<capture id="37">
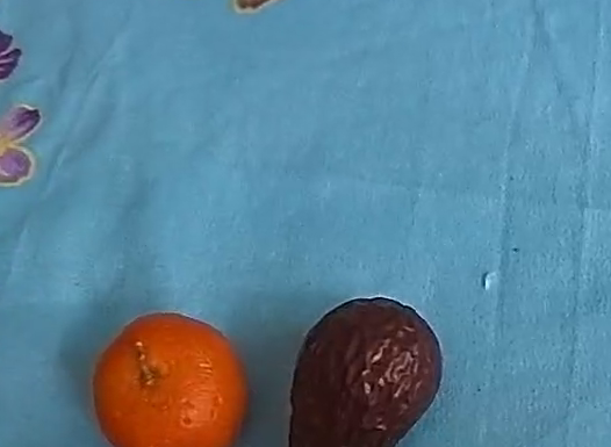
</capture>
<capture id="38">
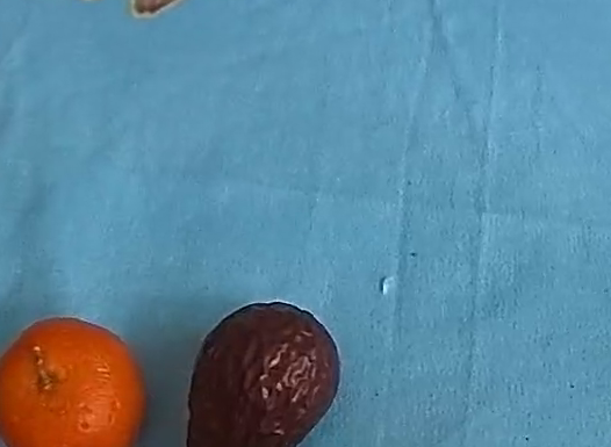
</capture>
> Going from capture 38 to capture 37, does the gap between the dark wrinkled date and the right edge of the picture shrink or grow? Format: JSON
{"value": "shrink"}
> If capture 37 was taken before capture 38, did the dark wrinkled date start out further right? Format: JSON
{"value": "yes"}
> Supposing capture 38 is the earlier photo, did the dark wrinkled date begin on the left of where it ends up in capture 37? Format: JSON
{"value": "yes"}
